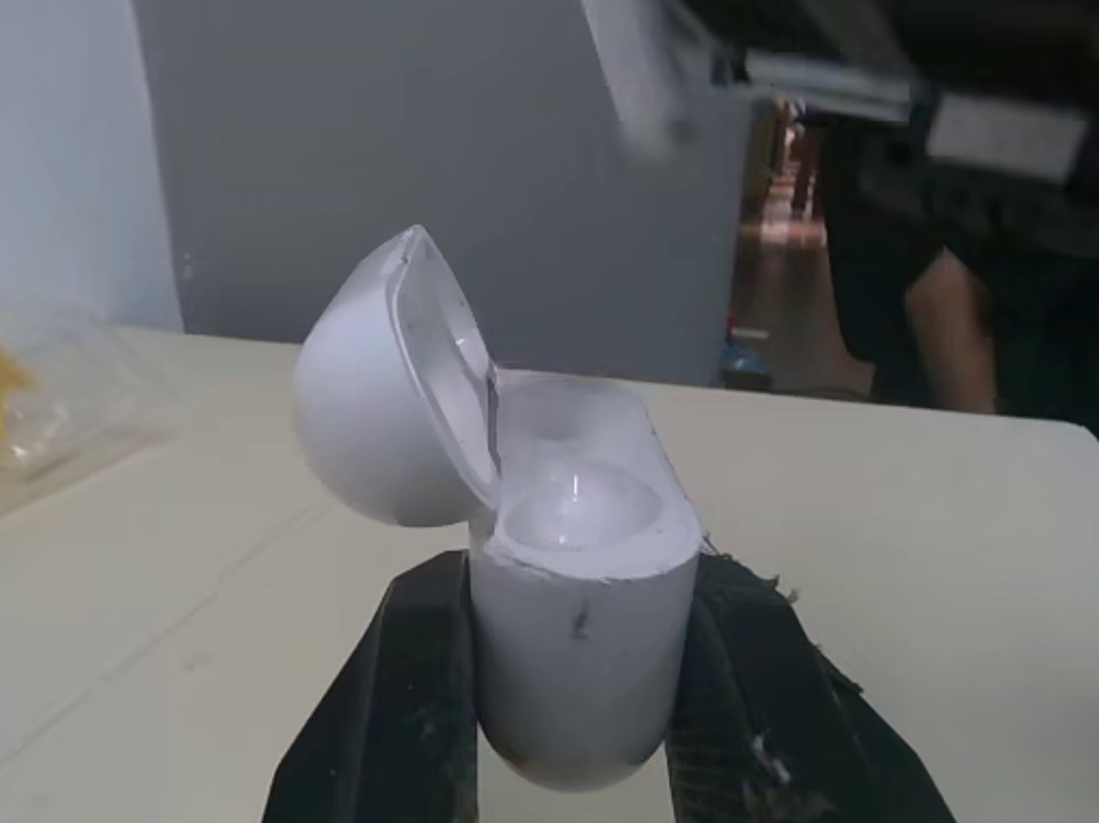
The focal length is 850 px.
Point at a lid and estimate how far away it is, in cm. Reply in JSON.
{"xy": [396, 372], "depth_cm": 7.3}
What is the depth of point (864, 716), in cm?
6.6
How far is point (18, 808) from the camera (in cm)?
25.0
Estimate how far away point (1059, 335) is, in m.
0.902
